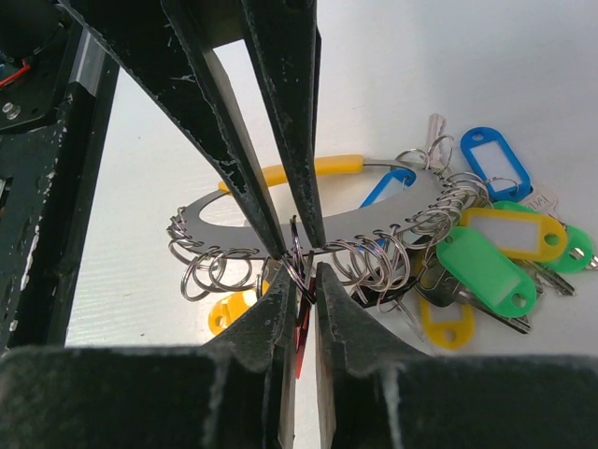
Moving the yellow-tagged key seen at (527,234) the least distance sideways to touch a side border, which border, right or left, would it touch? right
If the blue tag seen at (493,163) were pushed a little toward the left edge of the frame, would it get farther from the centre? no
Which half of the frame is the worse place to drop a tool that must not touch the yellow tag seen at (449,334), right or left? right
